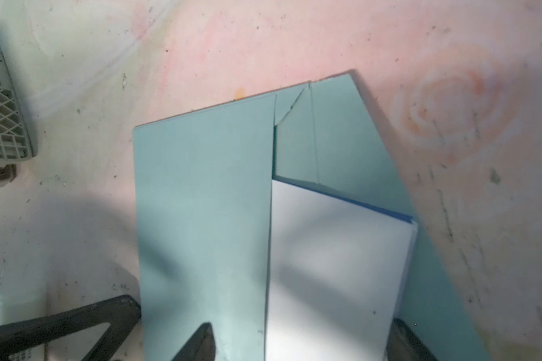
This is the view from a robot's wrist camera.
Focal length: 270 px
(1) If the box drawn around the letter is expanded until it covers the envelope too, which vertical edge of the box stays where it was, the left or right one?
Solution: right
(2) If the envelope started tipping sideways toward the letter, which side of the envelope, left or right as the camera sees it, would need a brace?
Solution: right
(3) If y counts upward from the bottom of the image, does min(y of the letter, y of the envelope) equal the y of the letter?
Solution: yes
